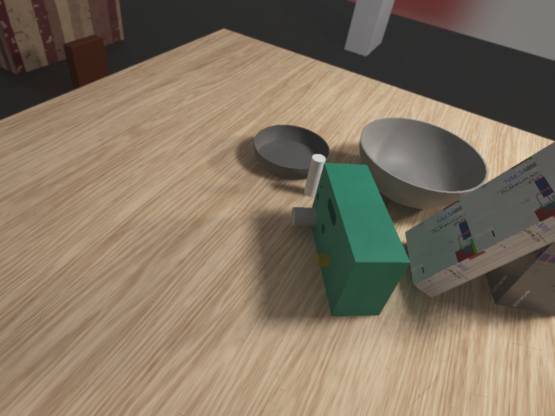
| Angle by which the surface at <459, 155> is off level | 70 degrees |
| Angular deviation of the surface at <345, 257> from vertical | 0 degrees |
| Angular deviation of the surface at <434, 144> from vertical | 23 degrees |
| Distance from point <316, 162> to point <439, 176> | 233 millimetres |
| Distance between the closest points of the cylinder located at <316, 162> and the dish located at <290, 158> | 12 millimetres |
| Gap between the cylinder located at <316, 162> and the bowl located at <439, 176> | 59 millimetres |
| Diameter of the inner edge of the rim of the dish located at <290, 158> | 118 millimetres |
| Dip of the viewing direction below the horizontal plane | 42 degrees |
